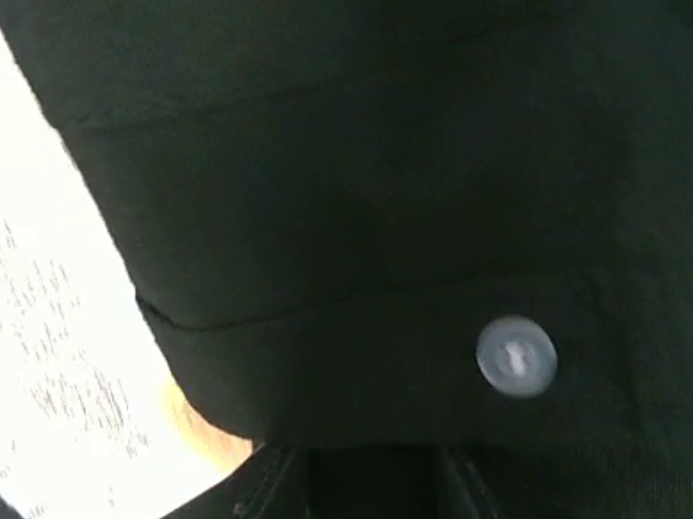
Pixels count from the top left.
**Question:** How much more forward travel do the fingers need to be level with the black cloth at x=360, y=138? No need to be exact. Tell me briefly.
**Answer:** 34 millimeters more.

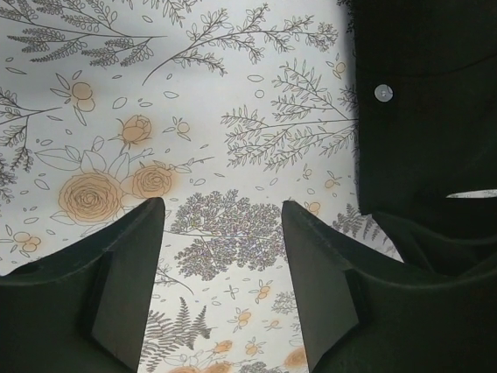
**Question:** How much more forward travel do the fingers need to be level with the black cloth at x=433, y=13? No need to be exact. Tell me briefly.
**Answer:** 117 millimeters more.

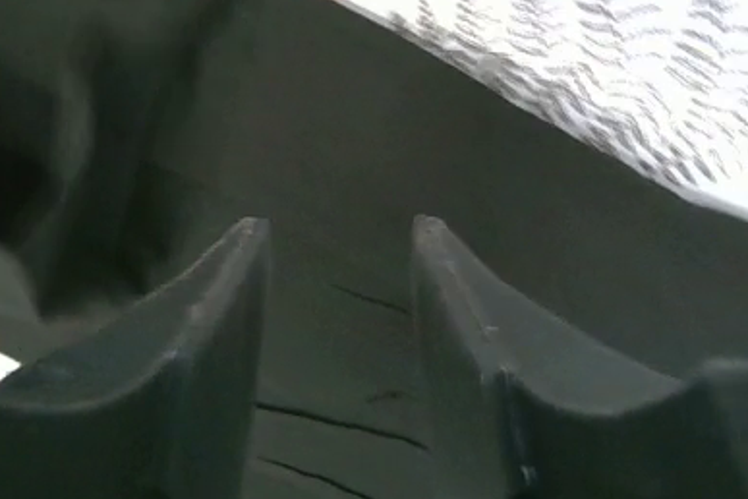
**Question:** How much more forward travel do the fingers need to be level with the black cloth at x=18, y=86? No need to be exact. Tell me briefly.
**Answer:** 140 millimeters more.

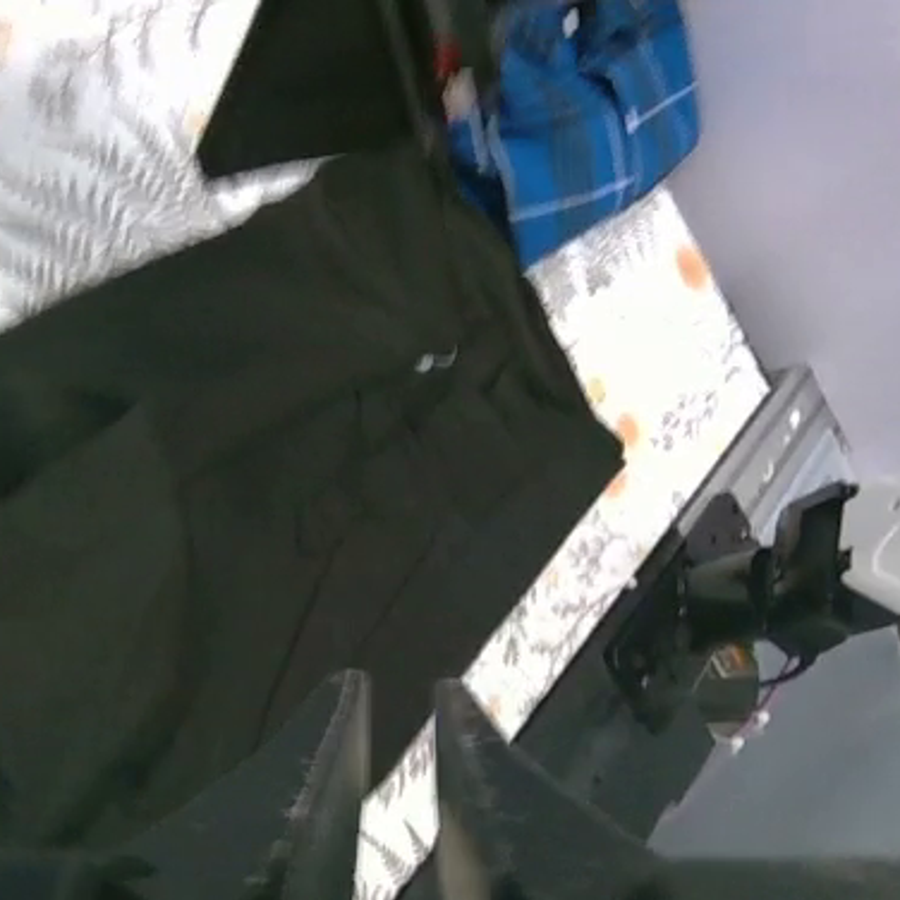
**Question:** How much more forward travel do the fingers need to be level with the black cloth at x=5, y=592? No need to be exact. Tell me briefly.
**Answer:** 147 millimeters more.

